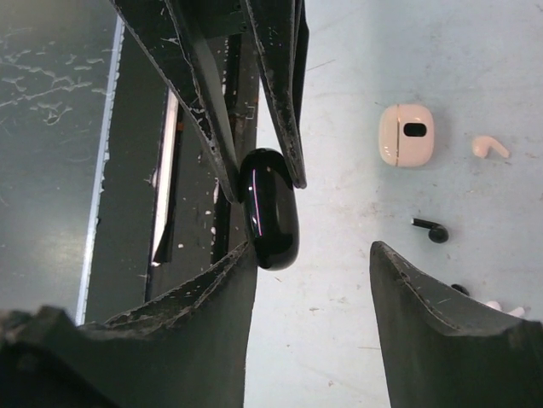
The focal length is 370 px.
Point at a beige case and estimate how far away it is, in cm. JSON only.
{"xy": [407, 151], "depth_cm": 29.8}
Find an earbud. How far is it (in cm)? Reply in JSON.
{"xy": [436, 230], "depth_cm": 29.1}
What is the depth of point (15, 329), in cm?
3.5
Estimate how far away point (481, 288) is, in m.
0.289
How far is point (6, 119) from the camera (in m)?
0.389
